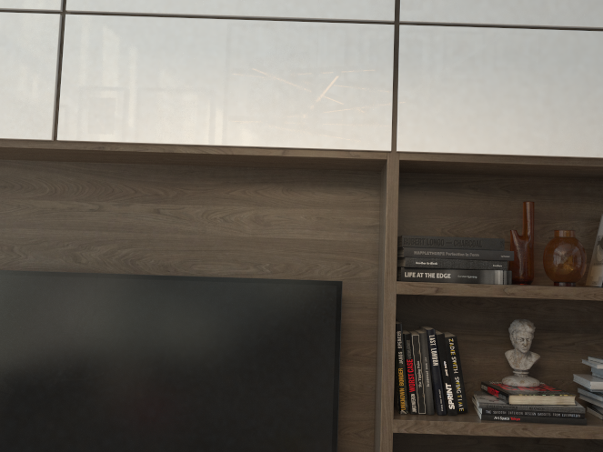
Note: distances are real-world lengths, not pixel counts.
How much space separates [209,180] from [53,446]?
955 millimetres

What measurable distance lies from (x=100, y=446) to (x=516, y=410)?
4.13 ft

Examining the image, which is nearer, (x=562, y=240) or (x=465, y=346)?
(x=562, y=240)

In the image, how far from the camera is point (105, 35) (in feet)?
7.88

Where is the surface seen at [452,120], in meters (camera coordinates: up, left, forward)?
(0.31, -0.45, 2.35)

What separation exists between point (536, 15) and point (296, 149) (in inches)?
32.4

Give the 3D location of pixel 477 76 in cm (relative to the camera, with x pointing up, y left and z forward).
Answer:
(44, -52, 236)

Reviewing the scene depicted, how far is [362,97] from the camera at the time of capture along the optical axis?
2.36 m

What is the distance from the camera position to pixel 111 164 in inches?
107

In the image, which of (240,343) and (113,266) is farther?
(113,266)

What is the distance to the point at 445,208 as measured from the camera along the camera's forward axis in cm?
267

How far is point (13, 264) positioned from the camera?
271cm

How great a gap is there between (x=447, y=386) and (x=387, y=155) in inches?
28.0

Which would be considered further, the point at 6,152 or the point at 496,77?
the point at 6,152

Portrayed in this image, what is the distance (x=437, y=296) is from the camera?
8.72 feet

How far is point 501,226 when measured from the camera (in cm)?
266

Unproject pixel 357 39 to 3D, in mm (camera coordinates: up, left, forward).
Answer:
(556, -168, 2373)

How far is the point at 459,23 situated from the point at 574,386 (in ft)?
4.03

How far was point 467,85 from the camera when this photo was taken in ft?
7.73

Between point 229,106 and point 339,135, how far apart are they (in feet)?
1.10

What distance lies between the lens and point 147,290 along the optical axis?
2557mm

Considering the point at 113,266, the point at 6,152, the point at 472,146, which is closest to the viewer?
the point at 472,146

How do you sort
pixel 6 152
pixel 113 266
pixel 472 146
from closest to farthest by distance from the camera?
1. pixel 472 146
2. pixel 6 152
3. pixel 113 266
